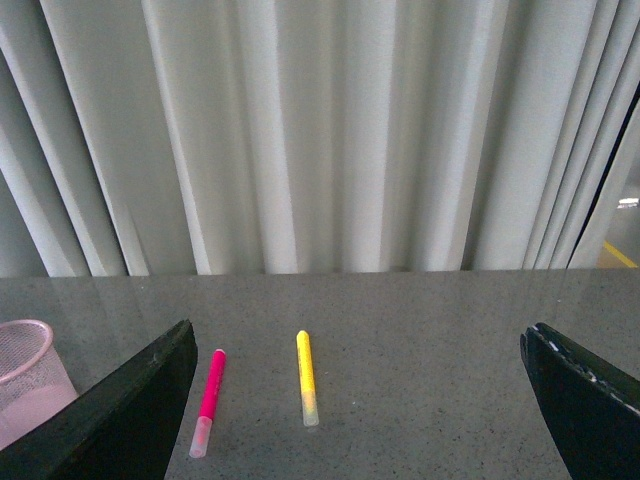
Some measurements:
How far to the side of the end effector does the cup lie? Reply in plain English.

Measured sideways from the fingers, the position of the cup is 0.264 m to the left.

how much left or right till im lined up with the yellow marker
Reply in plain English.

The sideways correction needed to align the end effector with the yellow marker is 0.026 m to the left.

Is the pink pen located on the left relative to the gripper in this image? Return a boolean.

true

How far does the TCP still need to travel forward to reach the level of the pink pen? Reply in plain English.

Looking down the gripper's axis, the fingertips are behind the pink pen by 0.210 m.

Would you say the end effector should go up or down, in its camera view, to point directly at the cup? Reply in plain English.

Going by the hand-eye camera, the hand must shift toward the cup down.

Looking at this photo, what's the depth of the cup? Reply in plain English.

From where the picture was taken, the cup is about 0.349 m away.

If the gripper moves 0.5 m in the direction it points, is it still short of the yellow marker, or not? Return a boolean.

false

